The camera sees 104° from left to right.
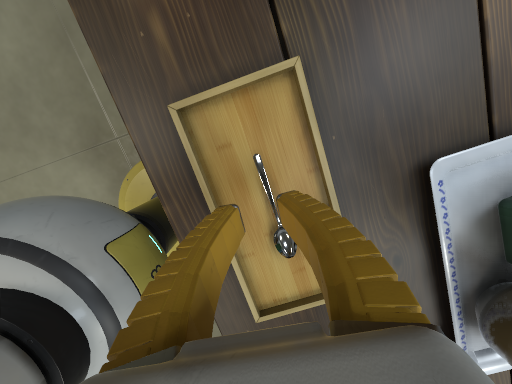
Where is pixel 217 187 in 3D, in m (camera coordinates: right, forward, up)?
(-0.048, 0.250, 0.006)

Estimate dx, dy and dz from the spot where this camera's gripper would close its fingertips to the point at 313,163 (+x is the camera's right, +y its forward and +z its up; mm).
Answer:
(66, 76, 54)

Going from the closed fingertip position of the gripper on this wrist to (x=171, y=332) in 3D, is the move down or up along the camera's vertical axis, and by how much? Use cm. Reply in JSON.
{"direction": "down", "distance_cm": 2.6}

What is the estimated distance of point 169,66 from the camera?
0.23 meters

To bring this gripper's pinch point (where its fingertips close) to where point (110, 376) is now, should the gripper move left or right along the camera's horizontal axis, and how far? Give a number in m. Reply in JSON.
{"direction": "left", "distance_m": 0.036}

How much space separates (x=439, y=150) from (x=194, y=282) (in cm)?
31.2

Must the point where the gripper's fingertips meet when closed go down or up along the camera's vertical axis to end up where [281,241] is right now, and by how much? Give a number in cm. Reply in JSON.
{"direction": "down", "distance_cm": 4.5}

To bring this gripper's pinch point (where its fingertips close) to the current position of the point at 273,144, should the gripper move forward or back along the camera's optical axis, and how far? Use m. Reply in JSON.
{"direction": "forward", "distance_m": 0.071}

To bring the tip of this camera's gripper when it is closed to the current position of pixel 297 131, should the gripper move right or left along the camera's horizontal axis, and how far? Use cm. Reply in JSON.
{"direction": "right", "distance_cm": 4.5}

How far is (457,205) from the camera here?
25.8 cm

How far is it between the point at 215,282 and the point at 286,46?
0.25 m

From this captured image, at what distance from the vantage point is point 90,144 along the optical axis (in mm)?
979

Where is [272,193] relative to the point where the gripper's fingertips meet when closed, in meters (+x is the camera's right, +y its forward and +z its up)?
(0.017, 0.084, 0.018)

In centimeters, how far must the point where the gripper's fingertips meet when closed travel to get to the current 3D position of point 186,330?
10.8

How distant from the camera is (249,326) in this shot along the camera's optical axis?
305 mm

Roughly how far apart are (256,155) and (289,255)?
135 millimetres

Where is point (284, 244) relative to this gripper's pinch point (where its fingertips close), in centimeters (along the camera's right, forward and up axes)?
(3.4, 9.6, -4.9)

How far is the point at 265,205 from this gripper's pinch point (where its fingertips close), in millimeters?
88

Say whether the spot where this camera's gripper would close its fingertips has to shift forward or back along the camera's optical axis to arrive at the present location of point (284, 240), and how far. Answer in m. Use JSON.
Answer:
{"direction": "forward", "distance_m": 0.095}

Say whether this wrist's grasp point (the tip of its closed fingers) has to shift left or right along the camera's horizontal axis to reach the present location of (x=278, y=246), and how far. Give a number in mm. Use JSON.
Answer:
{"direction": "right", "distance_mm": 25}
